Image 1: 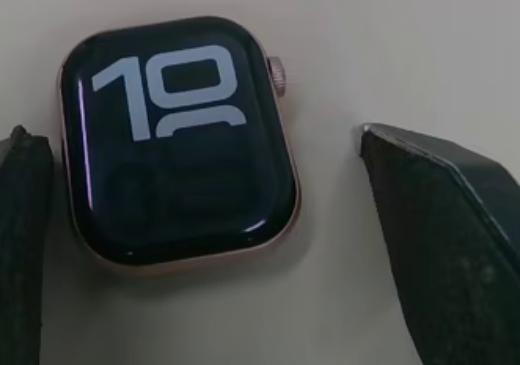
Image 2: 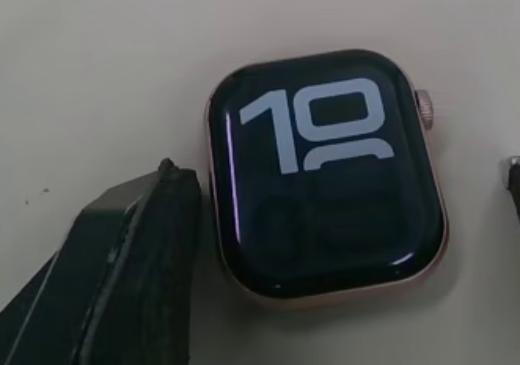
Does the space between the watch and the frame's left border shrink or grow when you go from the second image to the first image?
shrink
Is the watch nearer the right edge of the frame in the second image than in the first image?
yes
